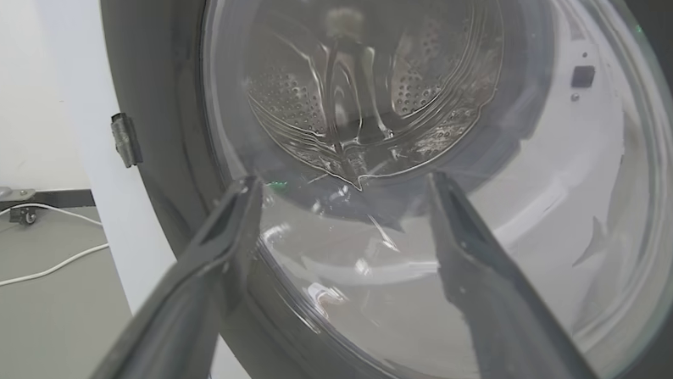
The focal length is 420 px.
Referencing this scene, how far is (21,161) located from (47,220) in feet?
0.521

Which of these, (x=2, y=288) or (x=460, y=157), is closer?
(x=460, y=157)

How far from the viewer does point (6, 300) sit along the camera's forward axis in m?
0.848

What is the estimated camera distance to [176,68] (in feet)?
1.156

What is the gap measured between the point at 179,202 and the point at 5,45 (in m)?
0.810

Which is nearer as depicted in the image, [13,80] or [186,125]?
[186,125]

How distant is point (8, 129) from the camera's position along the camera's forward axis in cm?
99.6

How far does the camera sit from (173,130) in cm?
37.5

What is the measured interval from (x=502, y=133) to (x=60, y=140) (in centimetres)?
101.9

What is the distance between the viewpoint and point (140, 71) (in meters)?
0.345

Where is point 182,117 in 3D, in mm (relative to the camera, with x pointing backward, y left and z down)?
(-373, 137, -65)

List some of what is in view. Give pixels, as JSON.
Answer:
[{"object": "door glass", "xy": [448, 164]}]

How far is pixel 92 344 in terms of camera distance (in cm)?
74.7

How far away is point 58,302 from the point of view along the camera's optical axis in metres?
0.837

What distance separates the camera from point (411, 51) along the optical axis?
43.8cm

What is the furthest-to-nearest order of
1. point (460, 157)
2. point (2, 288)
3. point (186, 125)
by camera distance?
point (2, 288) > point (460, 157) > point (186, 125)

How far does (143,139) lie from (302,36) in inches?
6.94

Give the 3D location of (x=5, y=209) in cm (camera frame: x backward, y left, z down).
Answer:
(-108.6, 84.9, 5.2)
